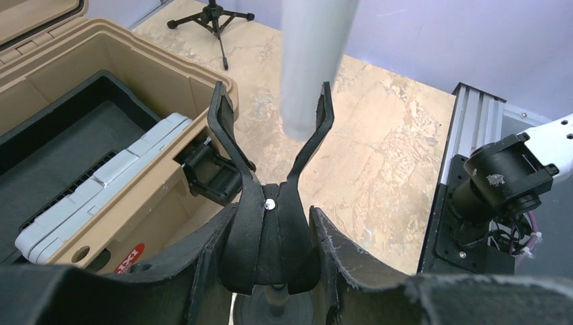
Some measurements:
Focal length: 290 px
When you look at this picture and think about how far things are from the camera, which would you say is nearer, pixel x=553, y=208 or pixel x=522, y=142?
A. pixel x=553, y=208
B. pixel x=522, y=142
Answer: B
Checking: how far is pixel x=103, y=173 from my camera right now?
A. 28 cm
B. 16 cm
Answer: A
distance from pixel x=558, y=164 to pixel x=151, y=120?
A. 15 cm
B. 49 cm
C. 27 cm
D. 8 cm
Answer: B
